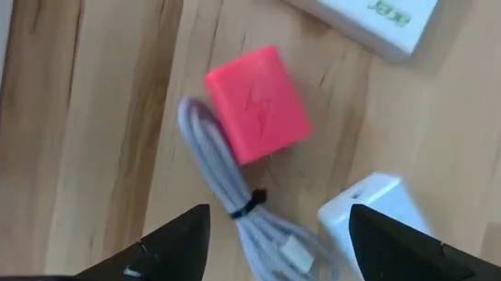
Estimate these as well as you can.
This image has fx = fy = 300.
Q1. Rotating the picture 90 degrees counterclockwise, which would sit farther right, the pink cube near <257, 106> or the white cube near <396, 203>?
A1. the white cube

Q2. If the white cube near <396, 203> and the pink cube near <257, 106> exchange spots in this image, where does the pink cube near <257, 106> sit relative to the white cube near <396, 203>, left or right?
A2. right

Q3. Would a gripper moving from the pink cube near <257, 106> to the white cube near <396, 203> need to go leftward in the frame?
A3. no

Q4. Compared with the pink cube near <257, 106>, does the white cube near <396, 203> have more room between it and the photo's top edge?
A4. yes

